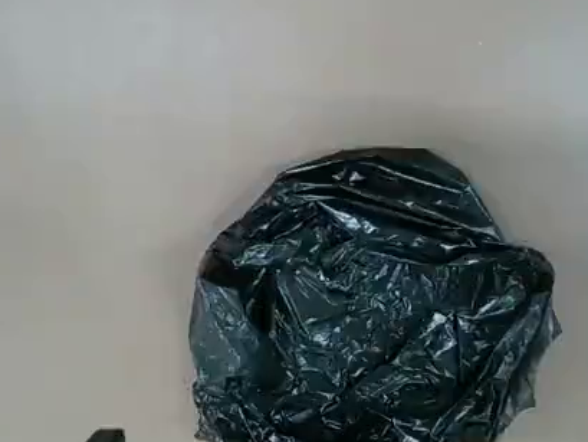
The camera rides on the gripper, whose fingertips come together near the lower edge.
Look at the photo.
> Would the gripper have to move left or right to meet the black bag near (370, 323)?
Right
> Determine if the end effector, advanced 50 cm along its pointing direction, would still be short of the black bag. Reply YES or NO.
NO
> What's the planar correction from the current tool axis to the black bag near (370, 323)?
4.7 cm to the right, then 5.8 cm down
